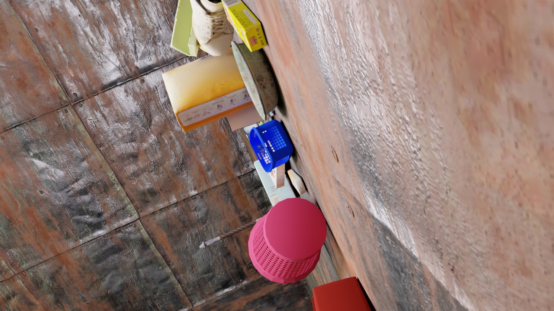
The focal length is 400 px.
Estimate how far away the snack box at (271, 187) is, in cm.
116.0
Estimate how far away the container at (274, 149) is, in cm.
84.1
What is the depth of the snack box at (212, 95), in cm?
87.2
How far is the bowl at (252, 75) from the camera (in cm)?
73.8
